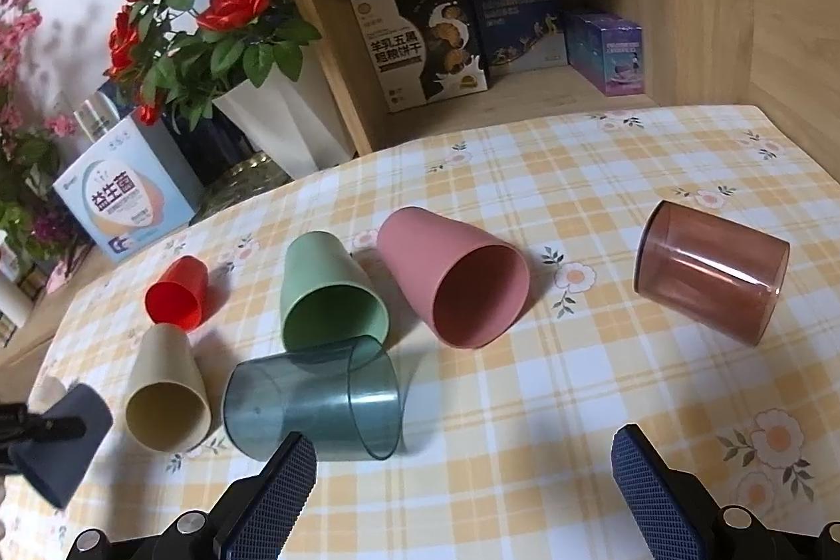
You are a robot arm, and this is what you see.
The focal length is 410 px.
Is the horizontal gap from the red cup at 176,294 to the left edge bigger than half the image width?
no
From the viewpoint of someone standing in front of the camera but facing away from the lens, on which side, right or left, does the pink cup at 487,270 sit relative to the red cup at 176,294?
right
